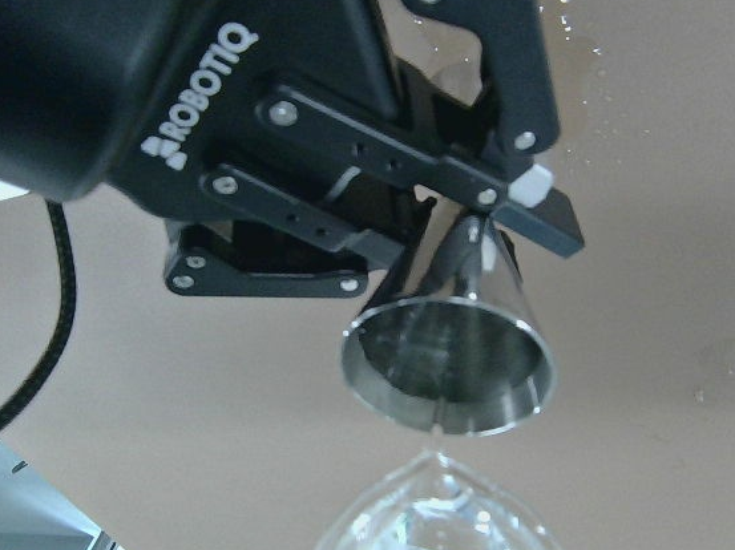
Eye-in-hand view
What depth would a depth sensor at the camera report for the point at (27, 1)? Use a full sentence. Judging by eye, the point at (27, 1) is 8.7cm from the camera.
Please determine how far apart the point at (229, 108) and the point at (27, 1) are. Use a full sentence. The 3D distance between the point at (229, 108) and the point at (27, 1) comes to 4.2cm.
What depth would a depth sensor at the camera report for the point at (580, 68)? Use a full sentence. Measured from the camera, the point at (580, 68) is 29.5cm away.
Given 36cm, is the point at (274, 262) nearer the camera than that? yes
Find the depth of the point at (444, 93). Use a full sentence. Along the camera's viewing axis, the point at (444, 93) is 14.9cm out.
